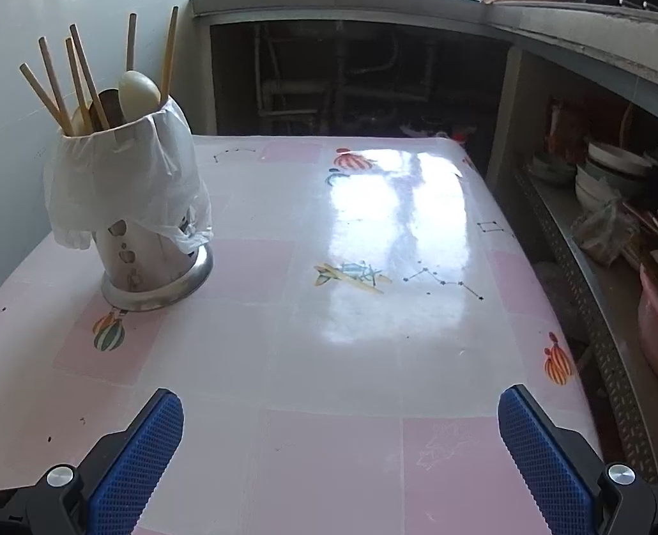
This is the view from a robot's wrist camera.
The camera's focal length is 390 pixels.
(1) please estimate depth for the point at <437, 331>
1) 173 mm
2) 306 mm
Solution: 2
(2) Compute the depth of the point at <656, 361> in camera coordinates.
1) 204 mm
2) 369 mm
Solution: 2
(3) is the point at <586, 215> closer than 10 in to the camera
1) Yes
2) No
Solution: 2
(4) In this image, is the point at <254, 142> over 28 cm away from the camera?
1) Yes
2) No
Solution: 1
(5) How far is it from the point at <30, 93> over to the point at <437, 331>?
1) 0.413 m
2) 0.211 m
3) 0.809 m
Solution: 3
